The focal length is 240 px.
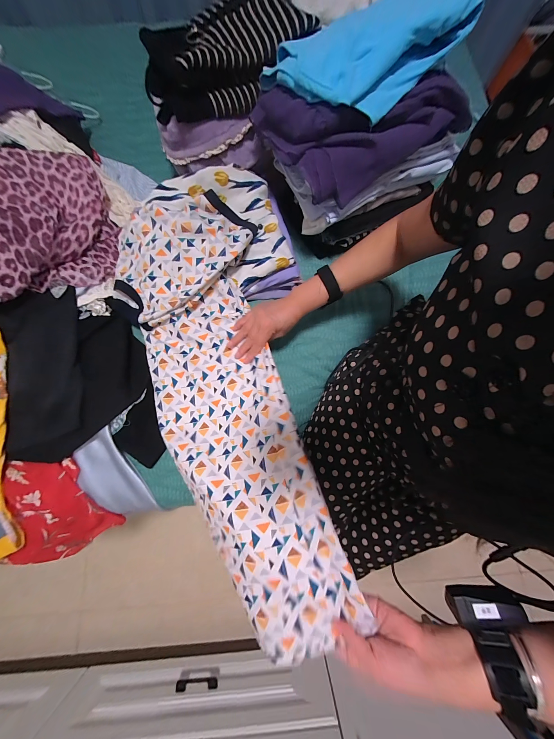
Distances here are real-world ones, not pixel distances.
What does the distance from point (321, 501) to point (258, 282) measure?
1.356 feet

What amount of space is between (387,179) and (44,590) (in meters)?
1.66

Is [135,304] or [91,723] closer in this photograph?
[135,304]

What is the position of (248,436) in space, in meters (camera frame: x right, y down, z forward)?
(-0.048, 0.113, 0.403)

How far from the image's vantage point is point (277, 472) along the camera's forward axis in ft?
1.19

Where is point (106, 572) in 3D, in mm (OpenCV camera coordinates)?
(-661, 788, 928)

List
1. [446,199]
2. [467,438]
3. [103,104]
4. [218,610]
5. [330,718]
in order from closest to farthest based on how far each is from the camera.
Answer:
[467,438] → [446,199] → [330,718] → [103,104] → [218,610]

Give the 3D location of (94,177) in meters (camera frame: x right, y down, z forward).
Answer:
(-0.392, -0.413, 0.515)

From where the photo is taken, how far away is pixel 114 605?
2.893ft

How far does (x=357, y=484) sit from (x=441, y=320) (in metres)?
0.33

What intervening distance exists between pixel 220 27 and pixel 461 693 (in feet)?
3.23

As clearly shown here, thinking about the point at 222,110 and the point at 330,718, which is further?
the point at 330,718

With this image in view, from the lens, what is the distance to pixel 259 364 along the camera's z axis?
0.44m

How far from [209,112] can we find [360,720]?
4.340 feet

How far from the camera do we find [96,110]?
0.67 m

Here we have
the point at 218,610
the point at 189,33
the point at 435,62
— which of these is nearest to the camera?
the point at 435,62

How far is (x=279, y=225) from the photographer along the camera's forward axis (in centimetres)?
49.4

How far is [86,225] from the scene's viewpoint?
0.50 m

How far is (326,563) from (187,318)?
1.536 feet

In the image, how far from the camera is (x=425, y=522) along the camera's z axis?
1.388ft

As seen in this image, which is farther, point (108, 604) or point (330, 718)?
point (108, 604)

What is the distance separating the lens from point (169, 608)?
0.88m

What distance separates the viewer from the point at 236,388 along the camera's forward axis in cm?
44.8
